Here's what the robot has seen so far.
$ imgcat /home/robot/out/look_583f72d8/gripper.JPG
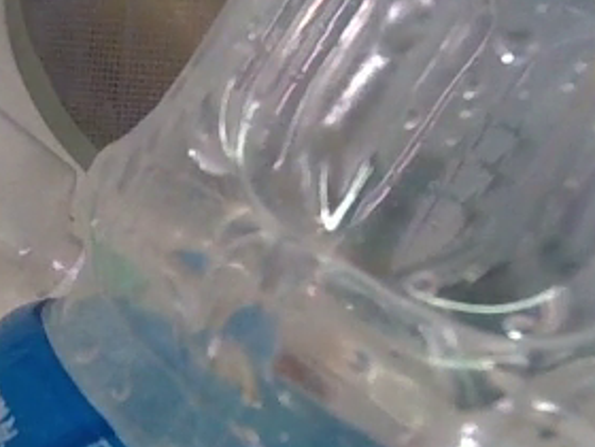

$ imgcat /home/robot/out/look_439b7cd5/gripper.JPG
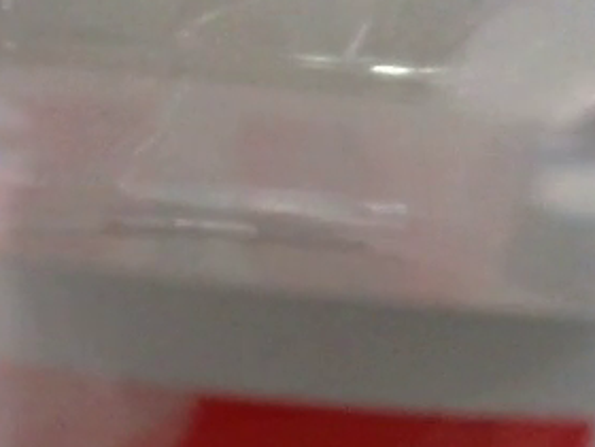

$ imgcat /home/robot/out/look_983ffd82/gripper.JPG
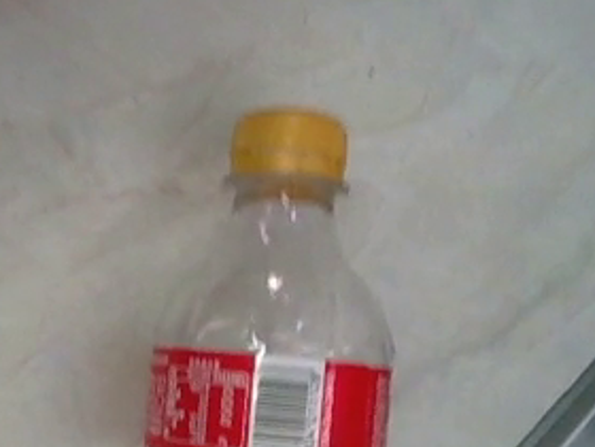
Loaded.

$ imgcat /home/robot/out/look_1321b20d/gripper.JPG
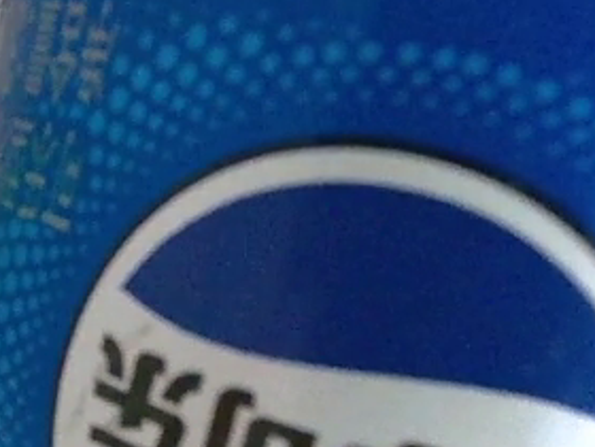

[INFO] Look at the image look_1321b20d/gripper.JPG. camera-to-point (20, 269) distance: 5.7 centimeters
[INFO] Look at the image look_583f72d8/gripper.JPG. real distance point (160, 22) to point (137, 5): 1.3 centimeters
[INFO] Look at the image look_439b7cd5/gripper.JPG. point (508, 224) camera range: 9.0 centimeters
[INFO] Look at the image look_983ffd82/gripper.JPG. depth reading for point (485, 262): 29.5 centimeters
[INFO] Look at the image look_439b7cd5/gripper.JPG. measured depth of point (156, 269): 8.0 centimeters
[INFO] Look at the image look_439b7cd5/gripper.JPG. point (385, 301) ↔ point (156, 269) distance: 2.4 centimeters
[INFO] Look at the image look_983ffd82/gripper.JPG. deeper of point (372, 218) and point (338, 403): point (372, 218)
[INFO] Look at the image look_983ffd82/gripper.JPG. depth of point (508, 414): 29.5 centimeters
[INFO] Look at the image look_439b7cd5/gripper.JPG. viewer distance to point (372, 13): 8.2 centimeters
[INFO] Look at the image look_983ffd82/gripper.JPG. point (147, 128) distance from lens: 23.7 centimeters
